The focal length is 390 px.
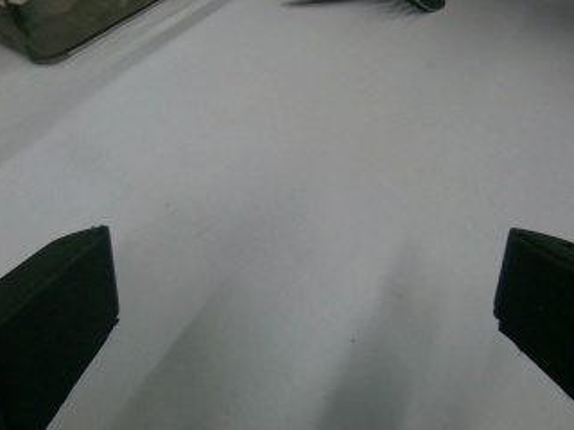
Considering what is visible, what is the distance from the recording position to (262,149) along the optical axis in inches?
6.61

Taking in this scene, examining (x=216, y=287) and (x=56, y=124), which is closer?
(x=216, y=287)

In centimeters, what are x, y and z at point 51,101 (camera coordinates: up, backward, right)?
(5.1, -16.9, -10.6)

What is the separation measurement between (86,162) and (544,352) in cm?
15.7

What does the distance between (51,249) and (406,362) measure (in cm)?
10.5

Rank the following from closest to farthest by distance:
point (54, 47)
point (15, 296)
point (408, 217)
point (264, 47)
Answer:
point (15, 296) → point (408, 217) → point (54, 47) → point (264, 47)

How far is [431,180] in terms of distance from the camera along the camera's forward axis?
0.559 feet

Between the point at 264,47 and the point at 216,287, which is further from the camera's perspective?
the point at 264,47

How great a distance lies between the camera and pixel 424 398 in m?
0.12

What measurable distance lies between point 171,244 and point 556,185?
16.9cm

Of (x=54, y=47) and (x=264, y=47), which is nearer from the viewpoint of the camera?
(x=54, y=47)

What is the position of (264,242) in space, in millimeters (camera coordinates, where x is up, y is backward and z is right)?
(-10, -142, -8)

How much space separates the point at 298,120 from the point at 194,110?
48 millimetres

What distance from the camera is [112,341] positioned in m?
0.12

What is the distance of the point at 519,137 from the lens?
194mm

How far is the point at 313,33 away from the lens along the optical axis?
0.23 meters

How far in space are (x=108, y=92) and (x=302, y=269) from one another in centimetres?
12.3

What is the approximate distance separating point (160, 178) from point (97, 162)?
0.03 meters

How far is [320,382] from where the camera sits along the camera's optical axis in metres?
0.12

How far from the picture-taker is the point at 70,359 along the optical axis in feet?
0.23

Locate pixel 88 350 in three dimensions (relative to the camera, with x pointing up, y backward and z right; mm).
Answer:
(-28, -77, -40)

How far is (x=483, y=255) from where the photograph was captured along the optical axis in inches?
5.97

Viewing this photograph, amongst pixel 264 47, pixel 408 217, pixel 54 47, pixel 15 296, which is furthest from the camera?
pixel 264 47
